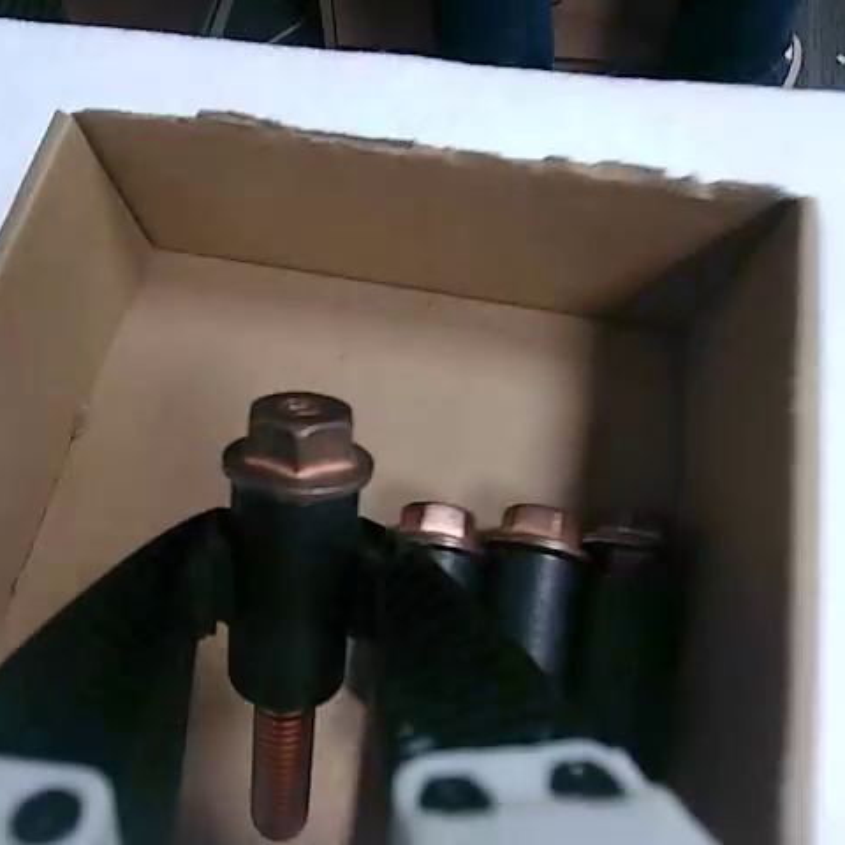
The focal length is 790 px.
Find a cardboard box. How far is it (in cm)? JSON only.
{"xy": [560, 333], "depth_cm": 20.9}
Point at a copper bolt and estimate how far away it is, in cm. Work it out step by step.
Pixel: (284, 734)
Edges: (253, 773), (311, 776)
Size in the image = sqrt((311 - 253)^2 + (776 - 773)^2) = 58 px
Actual size ≈ 1.0 cm
Distance from the camera = focal length * actual size / size in the image = 790 * 1.0 / 58 = 13.6 cm
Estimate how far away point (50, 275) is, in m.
0.19
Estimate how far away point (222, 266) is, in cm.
23.0
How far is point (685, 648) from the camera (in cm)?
16.5
